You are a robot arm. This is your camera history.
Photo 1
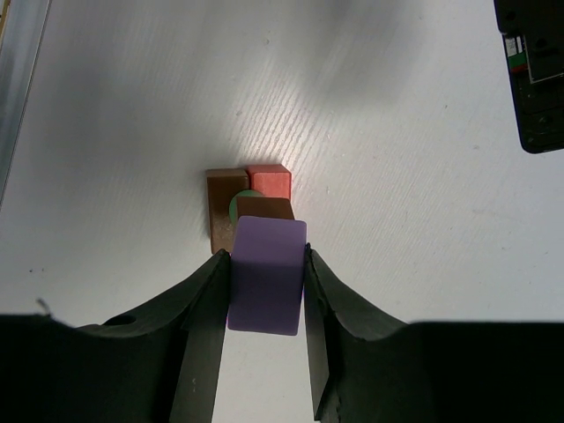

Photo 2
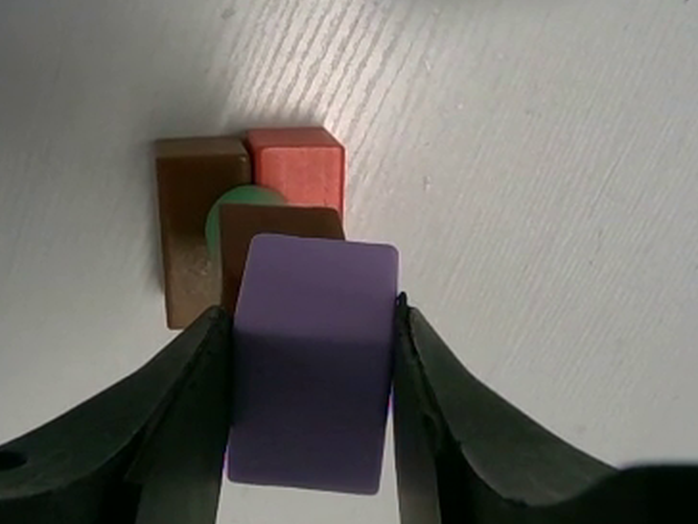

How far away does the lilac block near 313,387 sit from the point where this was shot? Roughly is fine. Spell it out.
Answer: Fourteen centimetres
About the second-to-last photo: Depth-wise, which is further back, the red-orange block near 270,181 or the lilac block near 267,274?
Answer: The red-orange block
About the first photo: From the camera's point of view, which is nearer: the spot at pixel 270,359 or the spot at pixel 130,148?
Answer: The spot at pixel 130,148
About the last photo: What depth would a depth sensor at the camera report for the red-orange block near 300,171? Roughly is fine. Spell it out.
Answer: Twenty-five centimetres
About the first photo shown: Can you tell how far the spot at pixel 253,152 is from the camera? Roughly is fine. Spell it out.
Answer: Twenty-seven centimetres
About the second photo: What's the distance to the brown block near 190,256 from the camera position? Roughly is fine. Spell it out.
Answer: Twenty-five centimetres
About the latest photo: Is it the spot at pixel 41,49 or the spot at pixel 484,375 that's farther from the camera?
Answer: The spot at pixel 484,375
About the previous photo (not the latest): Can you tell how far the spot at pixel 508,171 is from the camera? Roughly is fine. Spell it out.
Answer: Thirty-three centimetres
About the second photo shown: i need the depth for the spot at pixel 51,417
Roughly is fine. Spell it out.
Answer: Twenty-nine centimetres
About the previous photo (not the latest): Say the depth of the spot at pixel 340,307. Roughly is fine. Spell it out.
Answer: Eight centimetres
